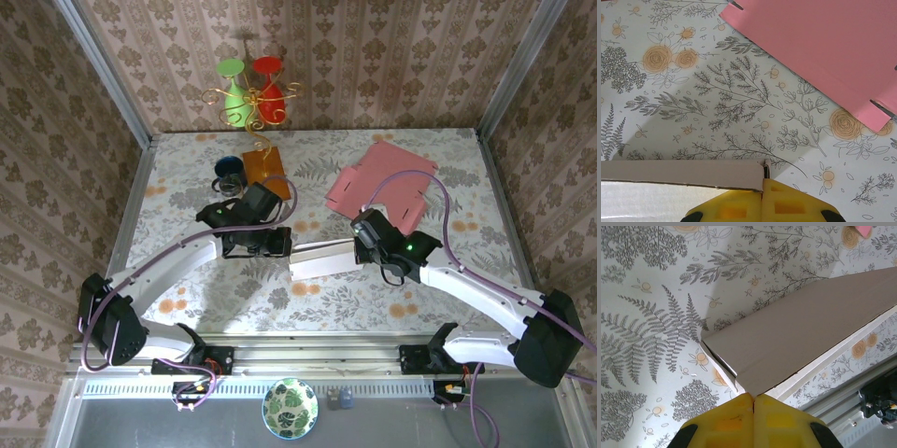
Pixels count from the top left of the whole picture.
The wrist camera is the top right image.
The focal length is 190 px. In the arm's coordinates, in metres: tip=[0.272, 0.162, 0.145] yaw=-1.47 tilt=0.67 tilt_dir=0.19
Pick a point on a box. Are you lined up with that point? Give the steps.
Box: at (679, 173)
Where the gripper would land if lowered vertically: (768, 174)
Offset right in the image: about -0.038 m
Offset up in the image: about 0.009 m
Image right, in the arm's axes = (cos(yaw), sin(yaw)) = (cos(-1.47), sin(-1.47)) = (0.101, -0.995)
Image up, in the arm's axes = (-sin(yaw), cos(yaw)) = (0.995, 0.101)
Move = offset right * image right + offset up * image up = -0.038 * (0.101, -0.995) + 0.009 * (0.995, 0.101) = (0.005, 0.039) m
Goal = tip + move = (0.272, 0.162) + (0.005, 0.039) = (0.277, 0.201) m
Length of the move = sqrt(0.005^2 + 0.039^2) = 0.039 m
Lined up (within 0.02 m)? 0.039 >= 0.02, so no
